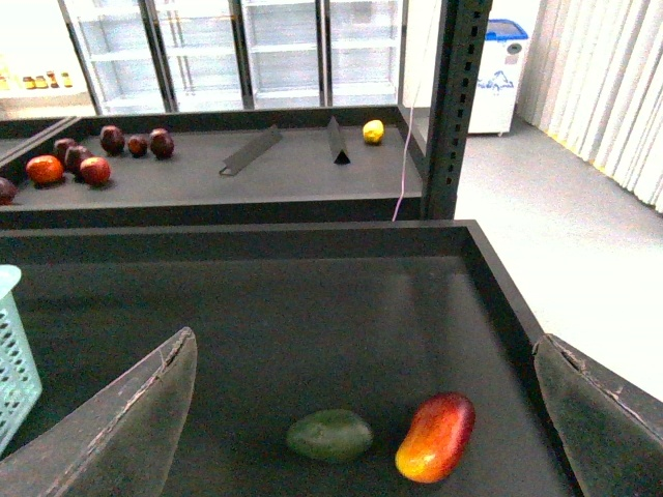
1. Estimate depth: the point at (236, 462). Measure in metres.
~0.475 m.
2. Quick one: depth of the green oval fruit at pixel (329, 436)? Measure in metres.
~0.465 m.
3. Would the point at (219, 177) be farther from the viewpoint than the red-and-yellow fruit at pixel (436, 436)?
Yep.
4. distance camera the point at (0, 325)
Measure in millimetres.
~477 mm.
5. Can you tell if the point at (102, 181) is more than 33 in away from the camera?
Yep.
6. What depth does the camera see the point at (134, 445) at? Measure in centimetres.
~7.3 cm.
